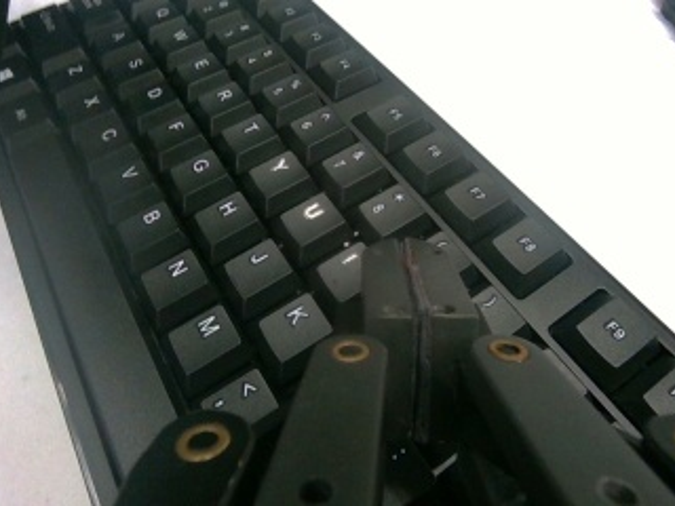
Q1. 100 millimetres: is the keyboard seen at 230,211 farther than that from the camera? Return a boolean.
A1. true

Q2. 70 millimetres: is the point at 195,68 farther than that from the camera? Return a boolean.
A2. true

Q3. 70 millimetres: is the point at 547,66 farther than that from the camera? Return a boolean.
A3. true

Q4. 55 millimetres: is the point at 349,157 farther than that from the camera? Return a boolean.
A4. true

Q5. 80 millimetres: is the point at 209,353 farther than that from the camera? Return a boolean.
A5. true

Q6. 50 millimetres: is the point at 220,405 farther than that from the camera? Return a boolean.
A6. true

